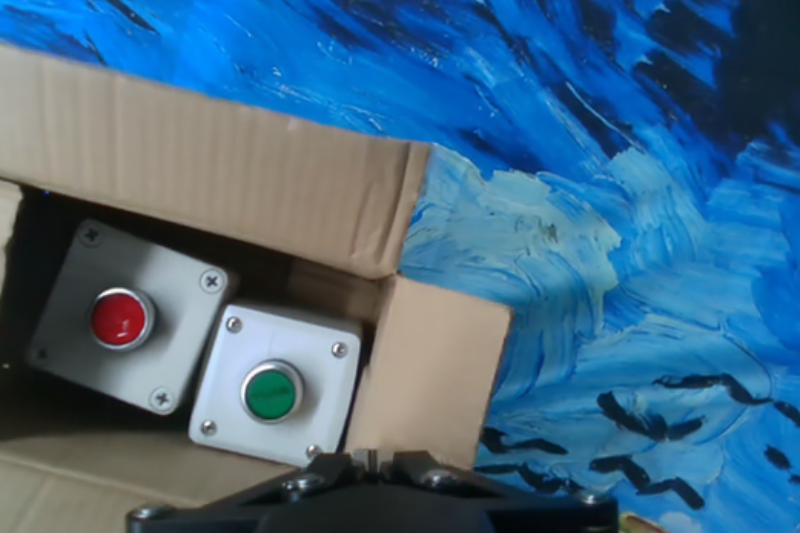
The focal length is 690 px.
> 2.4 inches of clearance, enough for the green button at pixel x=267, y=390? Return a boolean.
True
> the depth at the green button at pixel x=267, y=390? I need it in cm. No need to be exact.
33 centimeters.
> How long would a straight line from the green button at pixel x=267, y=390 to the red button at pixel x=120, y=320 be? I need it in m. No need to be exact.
0.07 meters.
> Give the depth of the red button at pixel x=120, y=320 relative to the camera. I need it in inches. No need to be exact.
12 inches.
